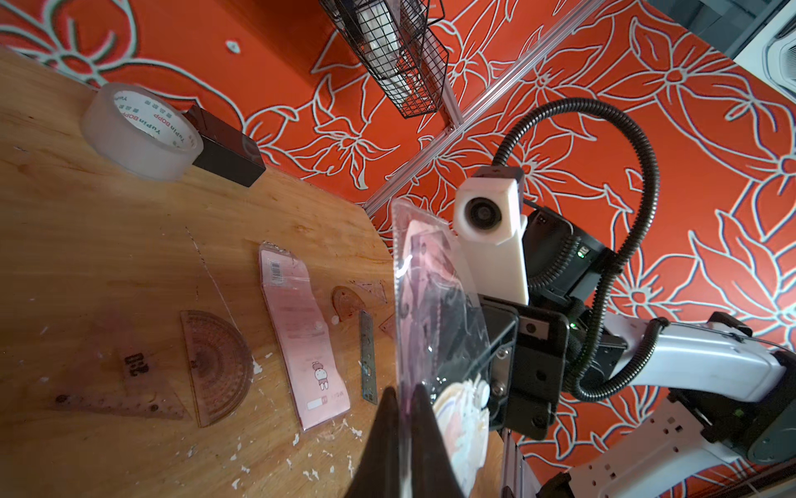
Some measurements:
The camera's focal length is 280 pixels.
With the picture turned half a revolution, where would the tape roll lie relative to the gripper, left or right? right
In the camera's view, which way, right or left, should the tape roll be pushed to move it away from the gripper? left
